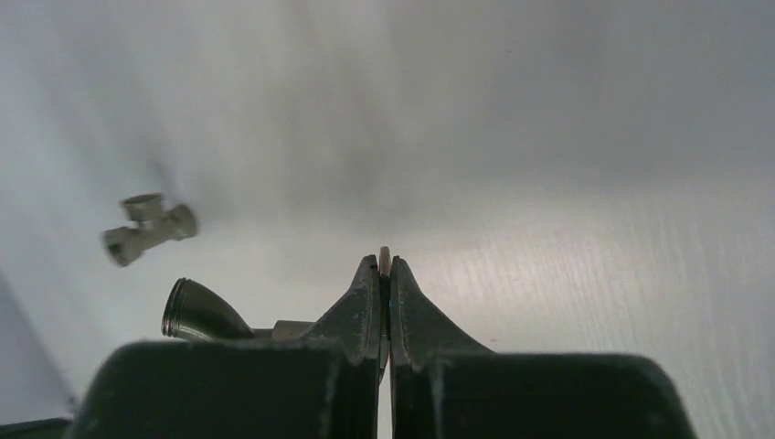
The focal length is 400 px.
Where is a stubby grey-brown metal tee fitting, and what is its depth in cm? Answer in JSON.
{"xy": [163, 226], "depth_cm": 26.7}
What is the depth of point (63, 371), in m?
0.62
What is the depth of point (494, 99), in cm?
15.6
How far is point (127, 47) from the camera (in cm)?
25.3
